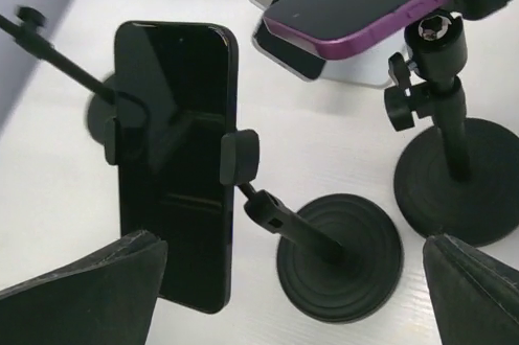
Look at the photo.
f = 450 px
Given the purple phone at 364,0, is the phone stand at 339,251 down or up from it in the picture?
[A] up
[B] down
B
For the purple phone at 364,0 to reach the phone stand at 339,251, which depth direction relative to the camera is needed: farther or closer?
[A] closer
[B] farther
B
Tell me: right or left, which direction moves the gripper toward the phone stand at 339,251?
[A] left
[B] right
B
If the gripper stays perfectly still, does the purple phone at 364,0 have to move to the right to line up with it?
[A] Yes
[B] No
B
